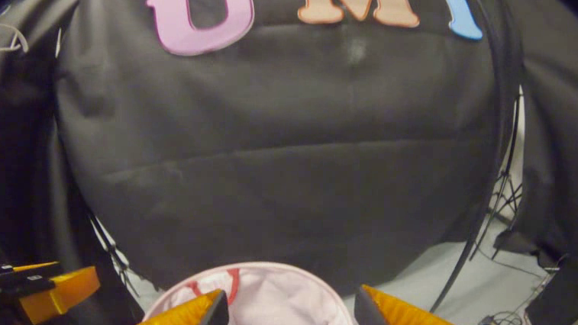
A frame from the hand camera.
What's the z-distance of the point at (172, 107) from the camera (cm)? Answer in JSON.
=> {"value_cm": 54.5}
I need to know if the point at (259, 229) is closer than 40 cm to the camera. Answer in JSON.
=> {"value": false}
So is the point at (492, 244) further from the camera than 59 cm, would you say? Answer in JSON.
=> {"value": true}
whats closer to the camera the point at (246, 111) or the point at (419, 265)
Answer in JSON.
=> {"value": "point at (246, 111)"}
